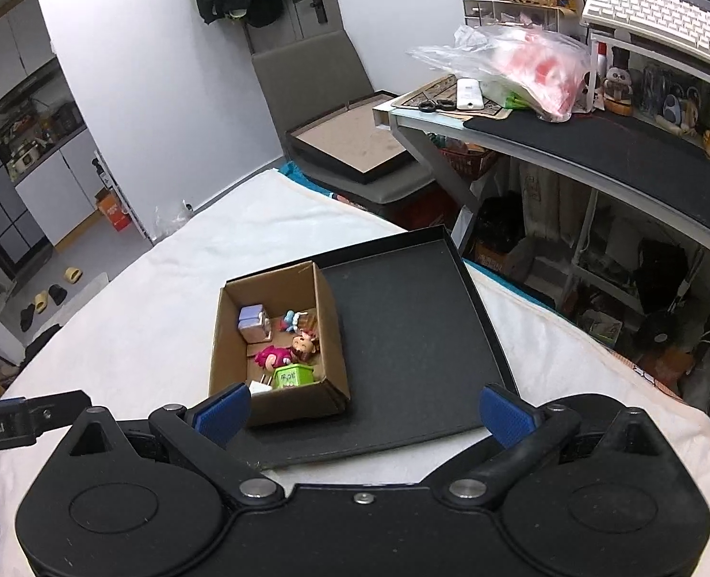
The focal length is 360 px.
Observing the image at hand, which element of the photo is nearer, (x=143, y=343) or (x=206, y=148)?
(x=143, y=343)

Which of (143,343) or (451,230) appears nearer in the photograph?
(143,343)

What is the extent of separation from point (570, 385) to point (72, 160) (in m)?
3.171

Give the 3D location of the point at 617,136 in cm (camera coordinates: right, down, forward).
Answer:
(39.5, -23.5, 39.5)

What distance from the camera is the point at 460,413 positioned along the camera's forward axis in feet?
1.394

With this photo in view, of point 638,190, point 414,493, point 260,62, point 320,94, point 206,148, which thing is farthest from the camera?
point 206,148

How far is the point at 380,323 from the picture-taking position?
0.547 meters

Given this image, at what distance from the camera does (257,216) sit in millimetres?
840

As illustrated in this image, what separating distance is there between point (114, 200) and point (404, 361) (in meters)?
2.338

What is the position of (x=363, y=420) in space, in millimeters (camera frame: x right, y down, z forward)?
(11, 175, 448)

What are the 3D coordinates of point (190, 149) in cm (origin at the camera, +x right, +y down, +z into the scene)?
(-86.7, -73.5, 163.2)

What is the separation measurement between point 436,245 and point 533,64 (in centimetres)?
37.5

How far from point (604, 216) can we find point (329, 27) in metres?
1.147

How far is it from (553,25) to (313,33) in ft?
3.381

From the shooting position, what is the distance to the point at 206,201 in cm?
183.1

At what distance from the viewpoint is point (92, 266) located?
1864mm

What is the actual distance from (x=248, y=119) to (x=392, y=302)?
1678 mm

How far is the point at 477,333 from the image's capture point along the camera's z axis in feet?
1.634

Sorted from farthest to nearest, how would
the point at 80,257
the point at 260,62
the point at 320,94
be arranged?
1. the point at 80,257
2. the point at 320,94
3. the point at 260,62

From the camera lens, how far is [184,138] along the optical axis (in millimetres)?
1582

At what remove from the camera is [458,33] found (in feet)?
1.468

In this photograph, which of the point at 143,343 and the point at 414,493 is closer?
the point at 414,493

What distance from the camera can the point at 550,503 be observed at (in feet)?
0.150
